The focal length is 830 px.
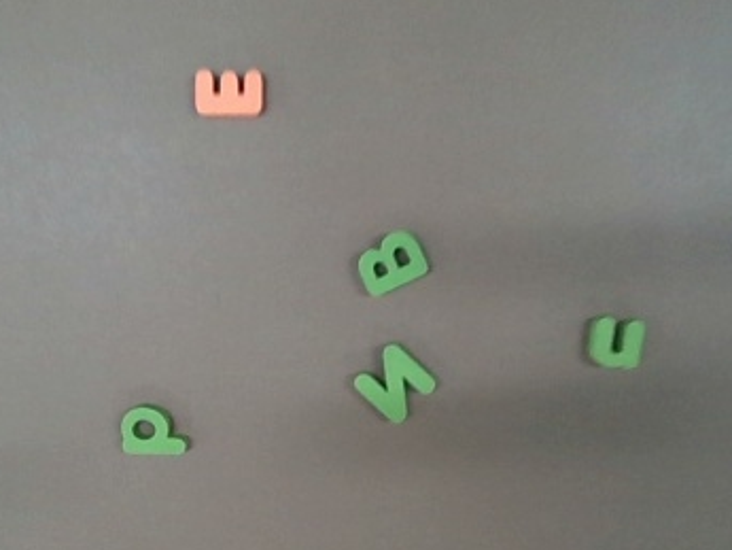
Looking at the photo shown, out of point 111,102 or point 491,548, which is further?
point 491,548

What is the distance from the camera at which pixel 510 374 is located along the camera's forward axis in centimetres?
41.8

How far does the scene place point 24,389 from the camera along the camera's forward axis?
0.406 metres

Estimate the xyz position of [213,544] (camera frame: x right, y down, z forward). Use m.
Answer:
(-0.080, 0.141, 0.417)

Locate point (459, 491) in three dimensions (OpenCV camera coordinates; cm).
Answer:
(4.8, 11.1, 42.1)

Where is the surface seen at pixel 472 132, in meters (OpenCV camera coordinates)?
(0.050, -0.068, 0.407)

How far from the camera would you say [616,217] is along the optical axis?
414 millimetres

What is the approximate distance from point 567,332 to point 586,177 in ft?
0.249

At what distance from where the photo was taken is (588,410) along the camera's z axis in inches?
16.58

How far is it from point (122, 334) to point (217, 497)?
9.8 centimetres

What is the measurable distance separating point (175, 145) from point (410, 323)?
14.5 cm

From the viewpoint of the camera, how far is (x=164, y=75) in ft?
1.305

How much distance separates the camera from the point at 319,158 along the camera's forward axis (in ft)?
1.328

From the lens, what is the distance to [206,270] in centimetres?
40.6

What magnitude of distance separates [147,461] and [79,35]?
214mm

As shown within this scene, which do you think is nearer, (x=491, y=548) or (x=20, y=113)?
(x=20, y=113)

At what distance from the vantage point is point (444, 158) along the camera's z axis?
408 millimetres

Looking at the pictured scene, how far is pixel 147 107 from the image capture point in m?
0.398

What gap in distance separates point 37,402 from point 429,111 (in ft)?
0.804

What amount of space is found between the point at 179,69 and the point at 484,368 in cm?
21.0
